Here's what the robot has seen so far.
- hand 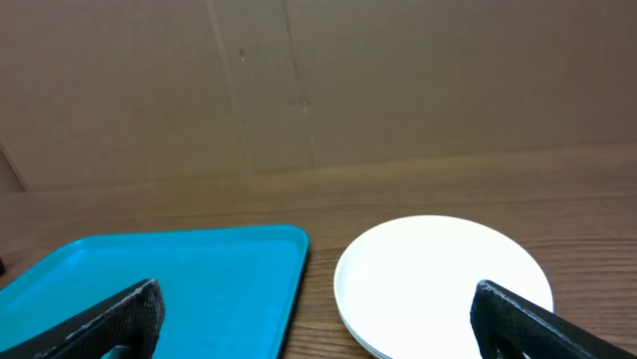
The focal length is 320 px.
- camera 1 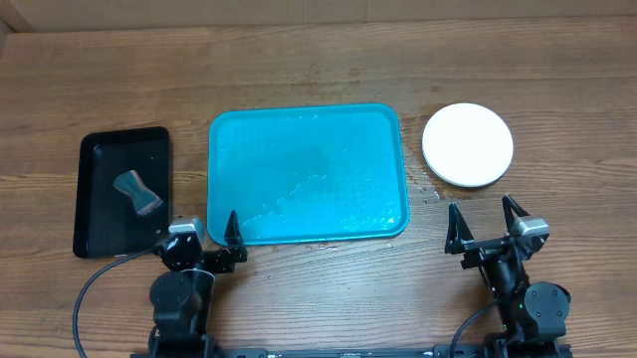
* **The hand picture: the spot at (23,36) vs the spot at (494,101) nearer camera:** The spot at (494,101).
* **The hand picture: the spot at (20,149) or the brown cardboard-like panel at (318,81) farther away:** The spot at (20,149).
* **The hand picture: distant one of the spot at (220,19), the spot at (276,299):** The spot at (220,19).
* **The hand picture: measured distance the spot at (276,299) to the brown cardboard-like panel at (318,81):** 387 mm.
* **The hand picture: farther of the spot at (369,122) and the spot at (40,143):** The spot at (40,143).
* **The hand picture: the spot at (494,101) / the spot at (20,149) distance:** 1082 mm.
